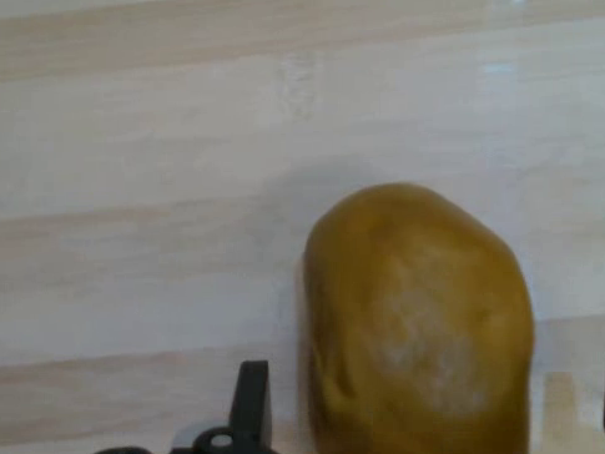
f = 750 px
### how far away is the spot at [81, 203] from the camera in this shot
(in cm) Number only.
25.0

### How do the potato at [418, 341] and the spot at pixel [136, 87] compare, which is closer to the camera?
potato at [418, 341]

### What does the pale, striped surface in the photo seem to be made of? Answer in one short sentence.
It seems to be made of wood, or something with a wood-grain look.

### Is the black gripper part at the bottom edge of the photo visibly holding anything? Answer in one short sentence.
No, it isn't visibly holding anything.

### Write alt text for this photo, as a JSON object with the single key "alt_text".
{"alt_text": "A rounded, yellowish-brown object resembling a potato on a pale wood-grain surface, with a black gripper part at the bottom edge."}

